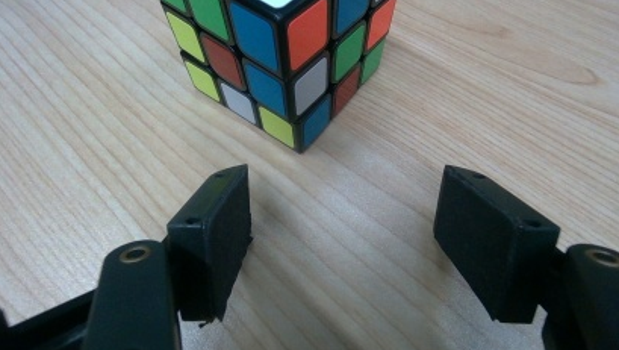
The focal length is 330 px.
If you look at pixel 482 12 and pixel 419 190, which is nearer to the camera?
pixel 419 190

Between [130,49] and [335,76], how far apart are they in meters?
0.102

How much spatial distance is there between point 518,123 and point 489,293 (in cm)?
8.5

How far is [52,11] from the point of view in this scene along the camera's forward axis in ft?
0.537

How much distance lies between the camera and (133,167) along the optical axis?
0.119m

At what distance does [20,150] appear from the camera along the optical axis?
0.405 feet

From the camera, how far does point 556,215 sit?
0.108 meters

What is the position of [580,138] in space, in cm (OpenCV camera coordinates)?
(10.2, -1.4, 12.3)

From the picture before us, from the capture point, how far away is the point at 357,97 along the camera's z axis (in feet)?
0.438

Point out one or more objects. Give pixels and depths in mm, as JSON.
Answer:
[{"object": "cube", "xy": [283, 55], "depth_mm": 80}]

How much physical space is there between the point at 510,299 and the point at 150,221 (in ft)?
0.338

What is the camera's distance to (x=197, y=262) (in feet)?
0.212

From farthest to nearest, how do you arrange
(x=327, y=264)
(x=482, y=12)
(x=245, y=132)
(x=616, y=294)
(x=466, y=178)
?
1. (x=482, y=12)
2. (x=245, y=132)
3. (x=327, y=264)
4. (x=466, y=178)
5. (x=616, y=294)

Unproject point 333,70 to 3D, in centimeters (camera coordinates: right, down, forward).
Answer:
(0.8, -3.3, 10.4)

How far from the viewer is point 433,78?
0.453 feet

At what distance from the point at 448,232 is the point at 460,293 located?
0.080ft

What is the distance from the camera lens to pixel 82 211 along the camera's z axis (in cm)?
11.1

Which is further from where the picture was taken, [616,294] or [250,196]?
[250,196]
